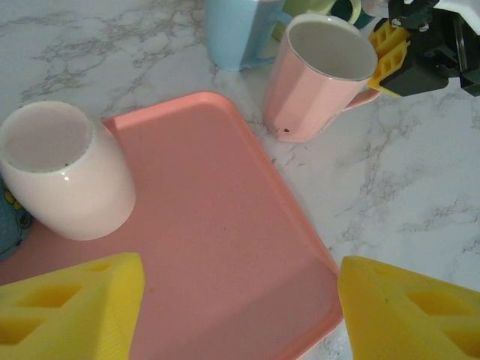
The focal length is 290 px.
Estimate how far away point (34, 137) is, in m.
0.168
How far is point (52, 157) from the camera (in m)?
0.166
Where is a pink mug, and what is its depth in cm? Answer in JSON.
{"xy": [319, 79], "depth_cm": 23.3}
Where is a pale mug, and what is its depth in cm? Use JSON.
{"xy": [64, 169], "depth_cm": 16.5}
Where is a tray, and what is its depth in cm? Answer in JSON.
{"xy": [226, 247], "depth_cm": 27.0}
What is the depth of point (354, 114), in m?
0.379
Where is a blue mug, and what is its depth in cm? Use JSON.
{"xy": [236, 30], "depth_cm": 29.9}
